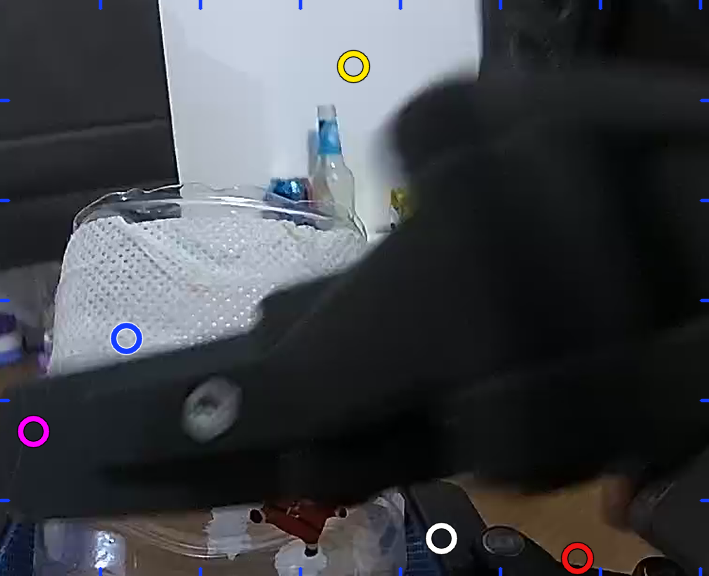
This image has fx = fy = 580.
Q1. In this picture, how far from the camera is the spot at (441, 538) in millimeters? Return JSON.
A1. {"value_mm": 88}

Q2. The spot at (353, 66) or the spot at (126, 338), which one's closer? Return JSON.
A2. {"value": "spot at (126, 338)"}

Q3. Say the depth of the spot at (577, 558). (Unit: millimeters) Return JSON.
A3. {"value_mm": 296}

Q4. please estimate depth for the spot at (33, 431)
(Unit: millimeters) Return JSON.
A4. {"value_mm": 60}

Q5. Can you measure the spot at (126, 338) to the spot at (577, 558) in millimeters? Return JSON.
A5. {"value_mm": 312}

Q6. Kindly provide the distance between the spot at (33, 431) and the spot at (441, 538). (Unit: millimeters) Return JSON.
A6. {"value_mm": 64}

